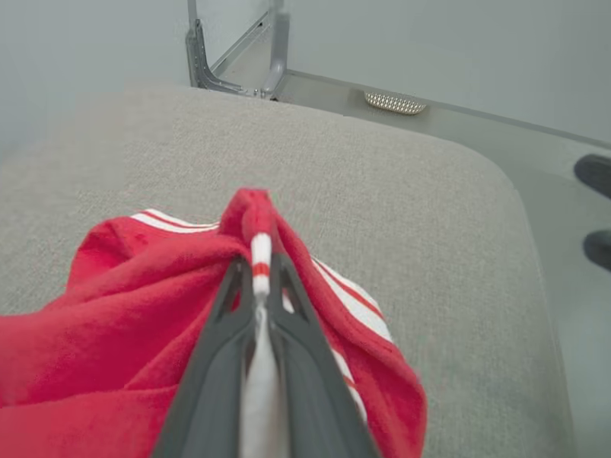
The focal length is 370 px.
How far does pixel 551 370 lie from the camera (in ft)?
0.84

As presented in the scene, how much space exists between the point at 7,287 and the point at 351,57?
92.0cm

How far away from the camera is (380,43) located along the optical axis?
2.971ft

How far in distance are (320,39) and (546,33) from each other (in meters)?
0.49

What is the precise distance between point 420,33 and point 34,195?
859 mm

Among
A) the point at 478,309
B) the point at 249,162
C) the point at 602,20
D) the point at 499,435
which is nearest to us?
the point at 499,435

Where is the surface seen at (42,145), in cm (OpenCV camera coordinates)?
(-26.1, -8.4, 34.2)

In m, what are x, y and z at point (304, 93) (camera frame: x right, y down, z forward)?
(-0.003, -0.384, 1.056)

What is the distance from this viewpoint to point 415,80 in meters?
0.93

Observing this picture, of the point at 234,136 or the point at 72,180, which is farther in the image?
the point at 234,136

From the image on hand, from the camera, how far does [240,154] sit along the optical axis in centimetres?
37.3

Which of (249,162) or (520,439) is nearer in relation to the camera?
(520,439)

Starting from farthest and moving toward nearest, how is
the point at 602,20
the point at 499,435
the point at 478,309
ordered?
the point at 602,20, the point at 478,309, the point at 499,435

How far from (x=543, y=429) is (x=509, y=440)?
2.7cm

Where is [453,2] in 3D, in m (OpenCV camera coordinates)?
(0.312, -0.478, 0.803)

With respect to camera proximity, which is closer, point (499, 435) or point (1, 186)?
point (499, 435)

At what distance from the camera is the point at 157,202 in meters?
0.30

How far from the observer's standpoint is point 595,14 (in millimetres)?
738

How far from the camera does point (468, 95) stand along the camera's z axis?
2.998 feet

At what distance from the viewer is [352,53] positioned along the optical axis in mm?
940

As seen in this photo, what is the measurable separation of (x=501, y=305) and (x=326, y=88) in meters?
0.87

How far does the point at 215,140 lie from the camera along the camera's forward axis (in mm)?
389

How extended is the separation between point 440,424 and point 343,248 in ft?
0.46
